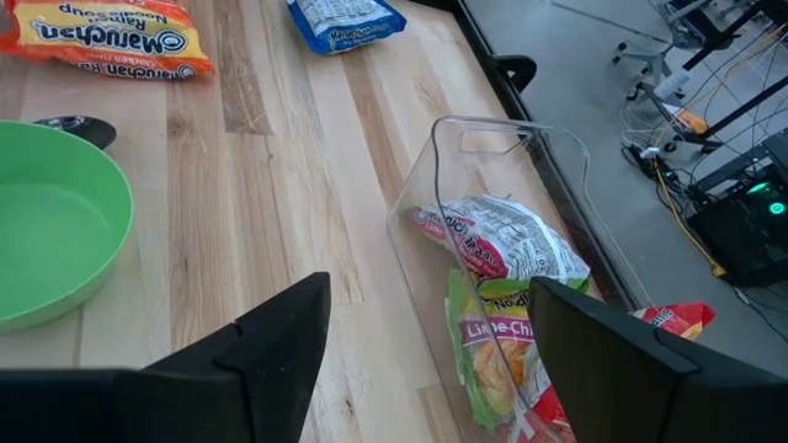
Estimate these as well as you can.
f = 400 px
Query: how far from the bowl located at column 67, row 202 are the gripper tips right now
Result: 0.265m
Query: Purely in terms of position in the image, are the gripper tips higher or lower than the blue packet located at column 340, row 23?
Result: lower
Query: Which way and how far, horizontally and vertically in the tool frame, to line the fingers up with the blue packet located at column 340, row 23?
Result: left by 0.068m, then up by 0.107m
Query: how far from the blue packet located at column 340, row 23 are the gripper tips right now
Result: 0.398m
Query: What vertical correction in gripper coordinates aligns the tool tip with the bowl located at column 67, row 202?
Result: down by 0.020m
